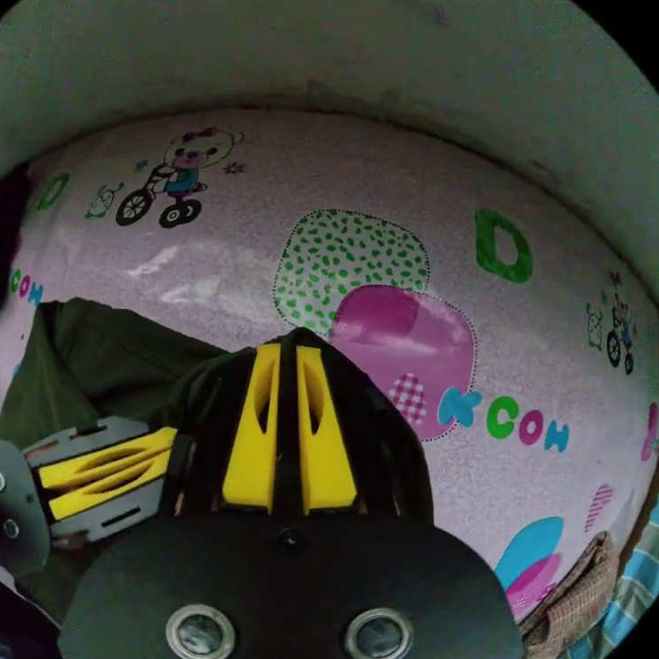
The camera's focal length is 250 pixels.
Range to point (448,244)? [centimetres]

18.7 centimeters

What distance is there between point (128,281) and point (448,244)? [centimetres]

26.8 centimeters

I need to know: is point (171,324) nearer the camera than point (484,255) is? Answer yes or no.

Yes

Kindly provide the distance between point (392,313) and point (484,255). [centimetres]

10.6 centimeters

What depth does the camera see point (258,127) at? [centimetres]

20.3 centimeters

